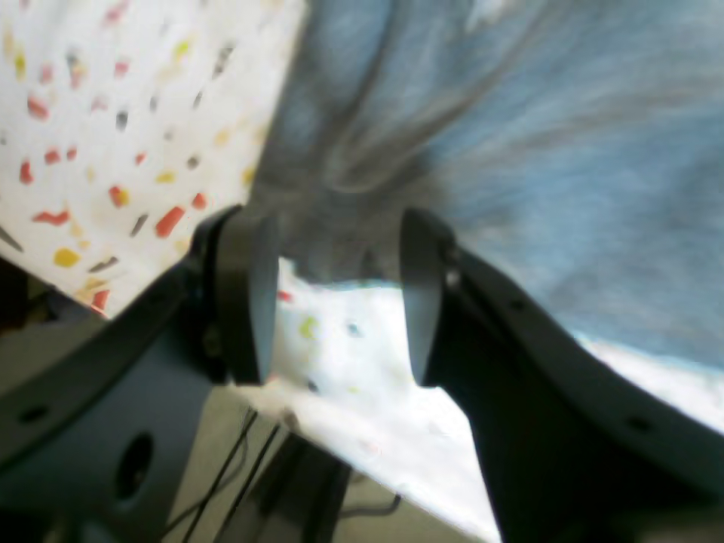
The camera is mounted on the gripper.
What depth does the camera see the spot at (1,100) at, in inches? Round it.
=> 9 inches.
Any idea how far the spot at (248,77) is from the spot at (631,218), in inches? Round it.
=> Around 7 inches.
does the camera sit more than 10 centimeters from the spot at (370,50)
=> Yes
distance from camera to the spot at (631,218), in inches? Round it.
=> Close to 7 inches.
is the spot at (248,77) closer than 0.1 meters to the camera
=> No
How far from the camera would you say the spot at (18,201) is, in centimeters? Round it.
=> About 22 centimeters from the camera.
